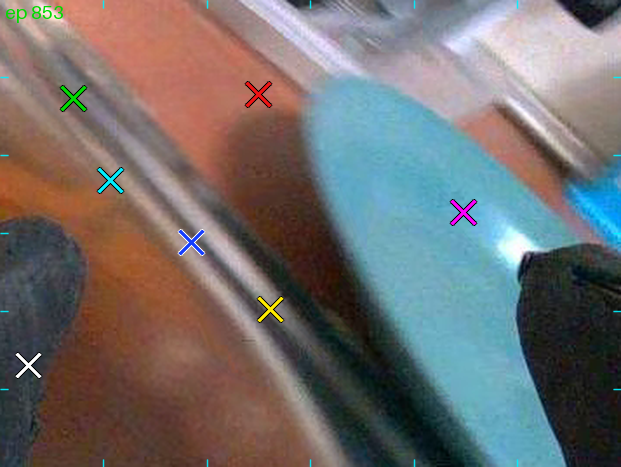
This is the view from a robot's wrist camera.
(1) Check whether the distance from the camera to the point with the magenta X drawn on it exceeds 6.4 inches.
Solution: yes
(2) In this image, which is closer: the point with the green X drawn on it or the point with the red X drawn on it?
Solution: point with the green X drawn on it
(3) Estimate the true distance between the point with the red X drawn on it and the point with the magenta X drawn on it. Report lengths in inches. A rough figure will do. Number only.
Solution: 4
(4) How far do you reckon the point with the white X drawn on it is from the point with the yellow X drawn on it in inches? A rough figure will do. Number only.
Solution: 4
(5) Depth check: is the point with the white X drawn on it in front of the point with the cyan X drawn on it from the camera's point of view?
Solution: yes
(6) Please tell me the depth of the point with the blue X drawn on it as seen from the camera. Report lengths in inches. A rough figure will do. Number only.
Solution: 8
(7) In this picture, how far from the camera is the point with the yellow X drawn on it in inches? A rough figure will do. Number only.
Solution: 8
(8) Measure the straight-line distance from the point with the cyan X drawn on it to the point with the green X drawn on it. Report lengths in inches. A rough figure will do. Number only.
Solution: 1
